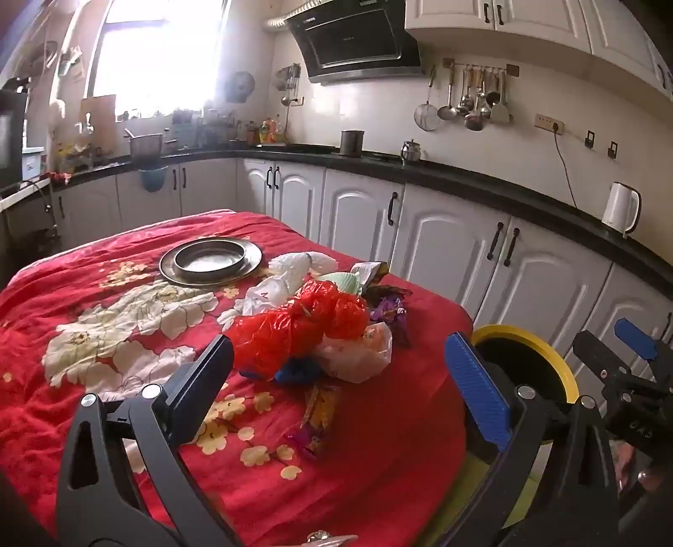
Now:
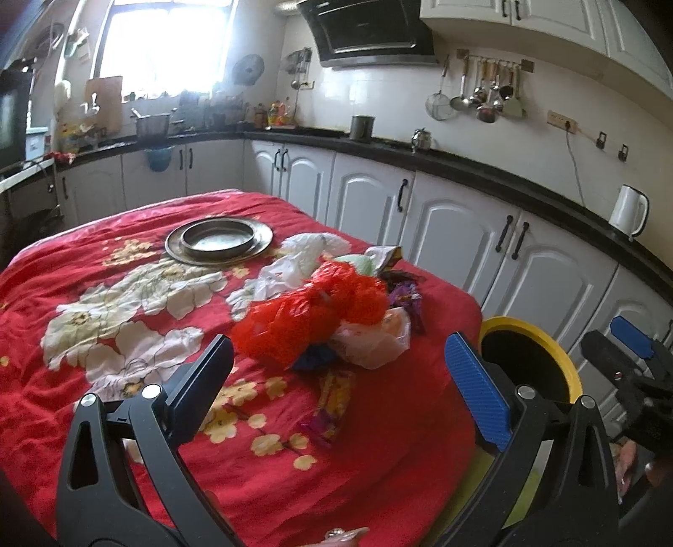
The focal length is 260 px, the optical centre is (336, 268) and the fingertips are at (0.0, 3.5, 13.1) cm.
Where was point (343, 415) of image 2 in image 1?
[327, 428]
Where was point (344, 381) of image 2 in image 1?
[328, 395]
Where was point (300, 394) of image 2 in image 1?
[286, 407]
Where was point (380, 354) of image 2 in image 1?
[363, 369]
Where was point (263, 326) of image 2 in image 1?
[248, 338]
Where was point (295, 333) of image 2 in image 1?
[279, 348]
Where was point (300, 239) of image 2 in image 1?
[285, 259]
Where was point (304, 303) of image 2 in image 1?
[286, 317]
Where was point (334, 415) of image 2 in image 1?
[319, 428]
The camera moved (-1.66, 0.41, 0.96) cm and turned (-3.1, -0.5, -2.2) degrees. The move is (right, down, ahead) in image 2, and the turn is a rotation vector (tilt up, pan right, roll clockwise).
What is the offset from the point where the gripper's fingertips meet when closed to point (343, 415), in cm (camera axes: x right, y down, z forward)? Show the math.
Match in image 1: (327, 428)
Lens distortion: too large to triangulate
Depth ≈ 19.2 cm
Right of the camera ≈ 0.6 cm
Down from the camera ≈ 12.4 cm
From the fingertips = (right, down, depth) - fingertips = (0.6, 12.4, 19.2) - (0.0, 3.5, 13.1) = (0.6, 8.9, 6.1) cm
Would closing now pinch that exact spot? no
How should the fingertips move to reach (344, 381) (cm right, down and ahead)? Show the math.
Match in image 1: (328, 395)
Lens distortion: too large to triangulate
Depth ≈ 21.7 cm
Right of the camera ≈ 0.8 cm
Down from the camera ≈ 10.2 cm
From the fingertips = (right, down, depth) - fingertips = (0.8, 10.2, 21.7) - (0.0, 3.5, 13.1) = (0.8, 6.7, 8.6) cm
Would closing now pinch that exact spot? no
